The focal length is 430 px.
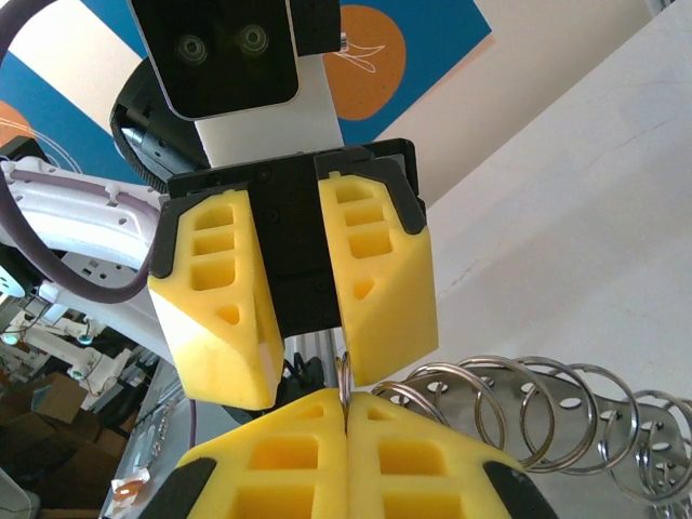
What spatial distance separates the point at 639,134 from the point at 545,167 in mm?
108

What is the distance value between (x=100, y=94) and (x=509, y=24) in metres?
0.630

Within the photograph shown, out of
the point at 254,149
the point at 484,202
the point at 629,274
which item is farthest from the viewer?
the point at 484,202

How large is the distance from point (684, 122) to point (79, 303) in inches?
25.18

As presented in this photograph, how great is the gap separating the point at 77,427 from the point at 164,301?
307.1 cm

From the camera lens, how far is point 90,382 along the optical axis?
1235 mm

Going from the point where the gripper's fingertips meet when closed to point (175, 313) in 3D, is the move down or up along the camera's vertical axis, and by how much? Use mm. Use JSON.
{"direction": "up", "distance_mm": 22}

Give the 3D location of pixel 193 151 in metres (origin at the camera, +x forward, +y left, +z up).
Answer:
(0.212, 0.076, 0.054)

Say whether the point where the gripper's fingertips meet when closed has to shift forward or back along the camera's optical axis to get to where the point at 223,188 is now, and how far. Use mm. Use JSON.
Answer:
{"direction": "forward", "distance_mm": 37}

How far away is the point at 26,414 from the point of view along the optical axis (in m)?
2.393

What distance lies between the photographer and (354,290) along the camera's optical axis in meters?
0.093

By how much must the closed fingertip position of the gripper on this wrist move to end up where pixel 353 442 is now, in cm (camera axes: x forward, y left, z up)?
(-2.6, 0.0, 0.4)

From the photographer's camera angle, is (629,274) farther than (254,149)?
Yes

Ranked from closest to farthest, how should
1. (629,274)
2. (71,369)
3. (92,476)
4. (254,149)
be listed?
(254,149) < (629,274) < (71,369) < (92,476)

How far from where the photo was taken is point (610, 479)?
0.267 meters

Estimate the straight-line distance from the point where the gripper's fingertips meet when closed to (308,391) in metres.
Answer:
0.475

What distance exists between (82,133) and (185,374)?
0.698 metres

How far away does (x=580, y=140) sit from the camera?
0.542 meters

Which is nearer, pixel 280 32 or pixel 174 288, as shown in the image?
pixel 174 288

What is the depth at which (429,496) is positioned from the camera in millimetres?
58

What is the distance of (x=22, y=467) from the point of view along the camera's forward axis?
2554 mm

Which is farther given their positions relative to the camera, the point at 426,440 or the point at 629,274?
the point at 629,274

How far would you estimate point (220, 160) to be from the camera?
15.2 cm

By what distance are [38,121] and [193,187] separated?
0.672m

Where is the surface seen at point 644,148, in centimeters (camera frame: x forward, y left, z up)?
(45.5, -32.6, 12.0)

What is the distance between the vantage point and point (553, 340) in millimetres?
384

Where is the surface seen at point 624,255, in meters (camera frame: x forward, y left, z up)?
(0.389, -0.259, 0.003)
